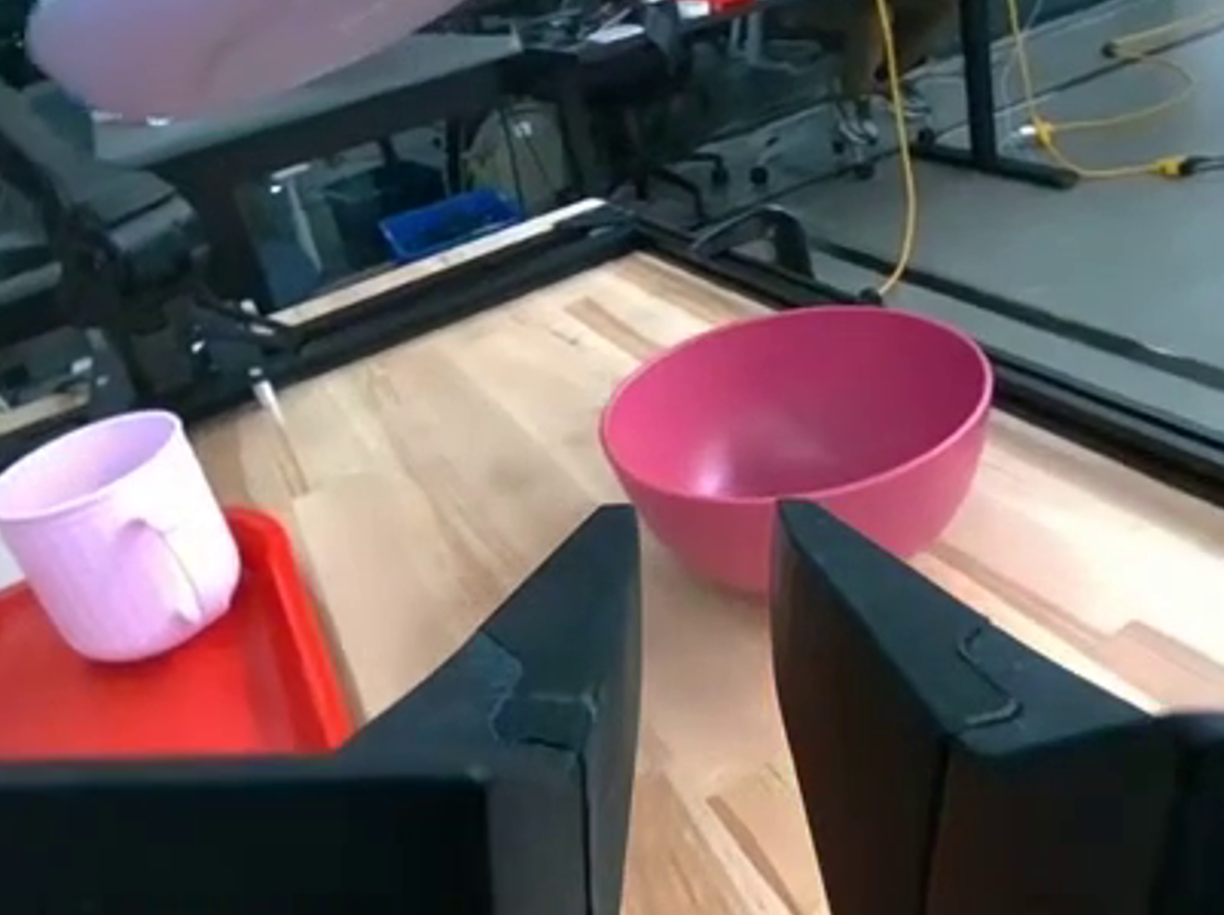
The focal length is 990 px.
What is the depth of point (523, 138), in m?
3.57
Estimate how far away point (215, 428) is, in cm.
68.6
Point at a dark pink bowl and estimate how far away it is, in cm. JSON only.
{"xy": [813, 404], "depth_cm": 44.3}
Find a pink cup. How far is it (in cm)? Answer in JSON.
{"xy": [102, 507], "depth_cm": 40.4}
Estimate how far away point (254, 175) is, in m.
1.03
